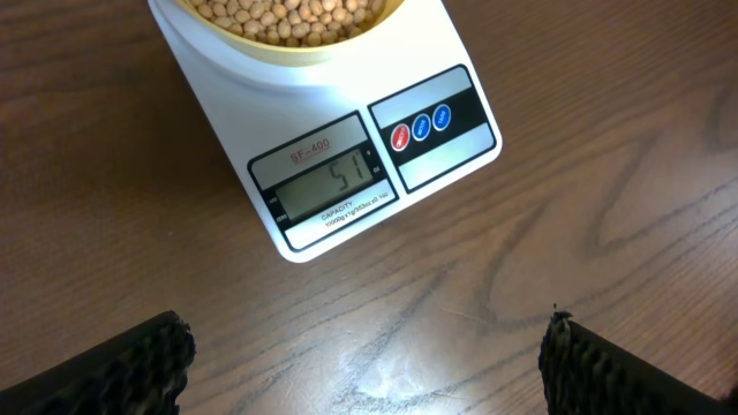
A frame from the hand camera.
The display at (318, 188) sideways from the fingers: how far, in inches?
Left 1.1 in

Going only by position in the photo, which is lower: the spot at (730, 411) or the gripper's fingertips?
The spot at (730, 411)

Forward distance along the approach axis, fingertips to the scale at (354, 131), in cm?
Approx. 13.4 cm

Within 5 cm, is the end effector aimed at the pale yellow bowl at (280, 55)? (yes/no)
No

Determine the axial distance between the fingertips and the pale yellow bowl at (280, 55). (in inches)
Approx. 4.1 in

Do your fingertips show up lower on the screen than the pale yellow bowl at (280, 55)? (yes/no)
Yes

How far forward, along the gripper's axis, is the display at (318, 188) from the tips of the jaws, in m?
Approx. 0.117 m

